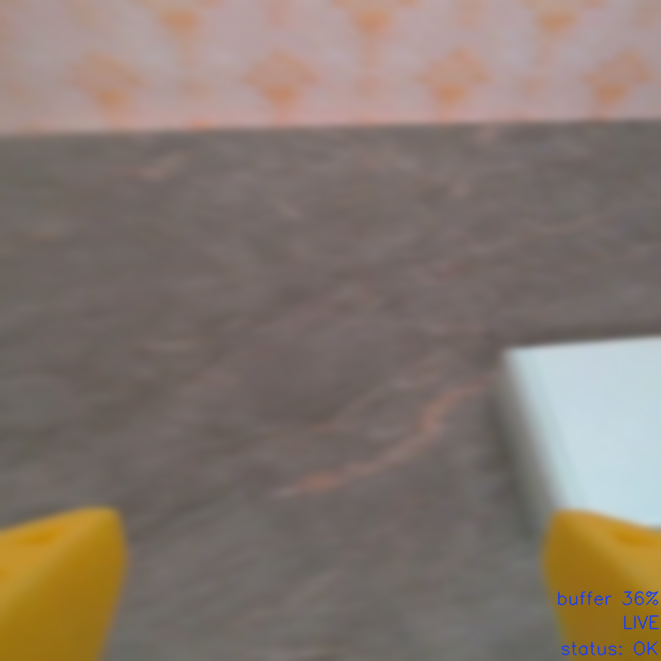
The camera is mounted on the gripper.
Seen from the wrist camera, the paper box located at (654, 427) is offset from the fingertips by 168 millimetres to the right.
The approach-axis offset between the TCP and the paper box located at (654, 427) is 169 millimetres.
